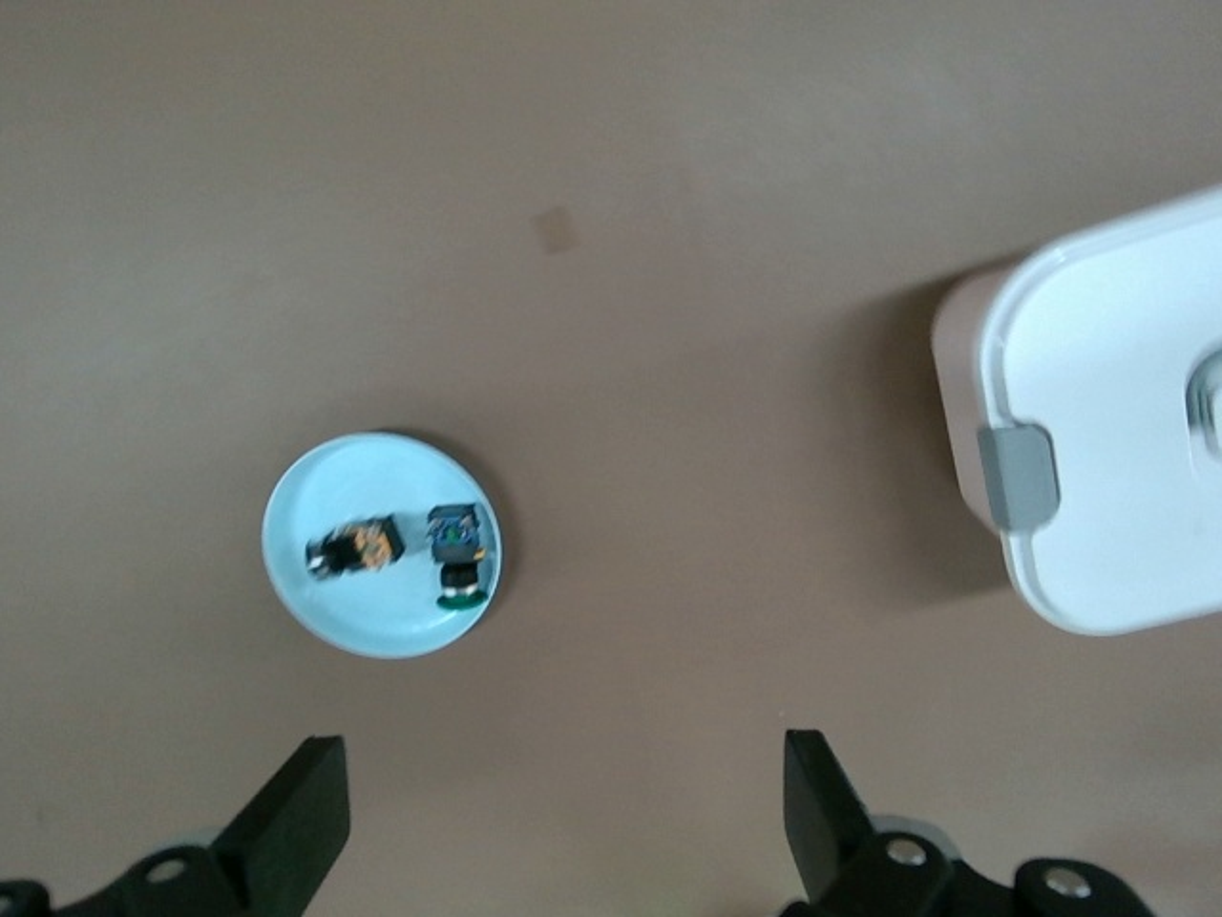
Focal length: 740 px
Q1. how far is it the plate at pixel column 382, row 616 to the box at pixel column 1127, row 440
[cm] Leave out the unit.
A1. 53.3

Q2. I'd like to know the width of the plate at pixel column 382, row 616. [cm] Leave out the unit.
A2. 18.6

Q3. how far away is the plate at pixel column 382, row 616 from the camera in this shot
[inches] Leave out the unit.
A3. 23.8

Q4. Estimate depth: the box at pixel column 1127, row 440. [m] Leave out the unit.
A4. 0.408

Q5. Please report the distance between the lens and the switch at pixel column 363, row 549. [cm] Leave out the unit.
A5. 56.1

